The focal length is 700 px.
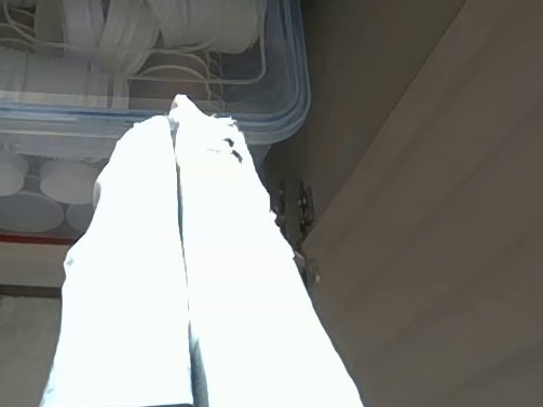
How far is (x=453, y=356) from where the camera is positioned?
15.71 inches

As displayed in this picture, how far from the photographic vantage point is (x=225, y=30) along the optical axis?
0.628 meters

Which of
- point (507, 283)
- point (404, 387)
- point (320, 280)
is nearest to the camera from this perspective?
point (507, 283)

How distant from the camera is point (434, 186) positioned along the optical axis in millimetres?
415

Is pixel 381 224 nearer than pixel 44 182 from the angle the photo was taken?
Yes

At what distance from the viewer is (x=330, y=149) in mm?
575

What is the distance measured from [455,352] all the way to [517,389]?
0.053 m

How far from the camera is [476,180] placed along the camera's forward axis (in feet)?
1.218

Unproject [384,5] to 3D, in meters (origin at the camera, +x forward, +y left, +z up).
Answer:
(0.475, -0.071, 0.130)

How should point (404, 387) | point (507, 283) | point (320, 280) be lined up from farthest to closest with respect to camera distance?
point (320, 280), point (404, 387), point (507, 283)

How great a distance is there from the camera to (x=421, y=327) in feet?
1.424

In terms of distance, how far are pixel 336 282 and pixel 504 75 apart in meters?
0.251

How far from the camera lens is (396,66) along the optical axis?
46.0cm

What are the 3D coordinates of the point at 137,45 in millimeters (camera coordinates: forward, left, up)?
(574, 114, 133)

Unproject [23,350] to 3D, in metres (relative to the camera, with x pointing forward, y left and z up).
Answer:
(0.696, 0.259, -0.155)

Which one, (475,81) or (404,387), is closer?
(475,81)

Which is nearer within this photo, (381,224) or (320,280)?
(381,224)

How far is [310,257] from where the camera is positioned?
2.003 ft

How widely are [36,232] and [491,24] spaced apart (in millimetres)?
465

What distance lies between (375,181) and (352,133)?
55mm

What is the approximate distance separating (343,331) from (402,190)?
0.467 feet

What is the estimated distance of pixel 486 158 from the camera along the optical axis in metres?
0.362

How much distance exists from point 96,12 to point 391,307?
32.6 centimetres
